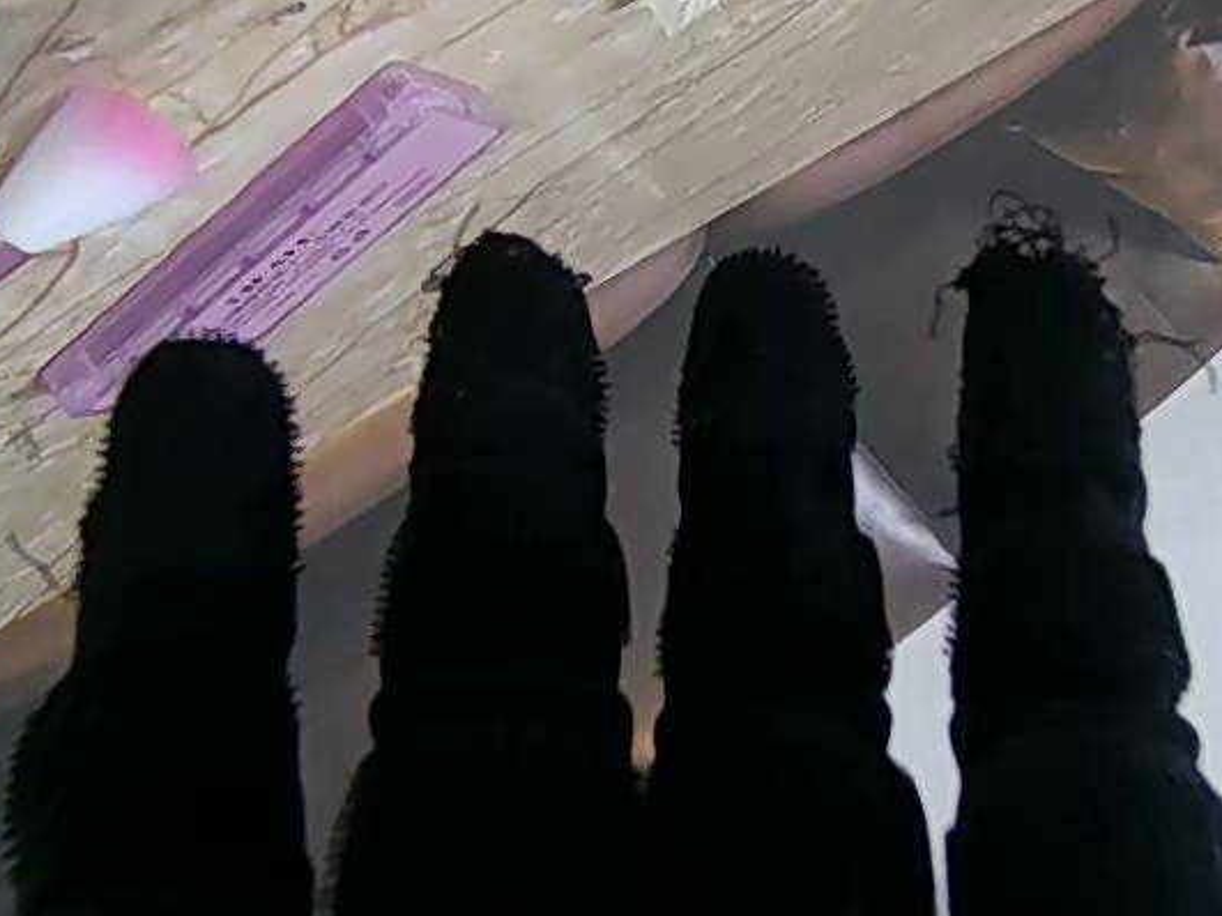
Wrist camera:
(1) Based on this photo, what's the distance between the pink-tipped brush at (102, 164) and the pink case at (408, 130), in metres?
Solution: 0.08 m.
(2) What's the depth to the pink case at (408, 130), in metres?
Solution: 0.28 m.
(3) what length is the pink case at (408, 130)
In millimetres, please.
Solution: 123 mm.
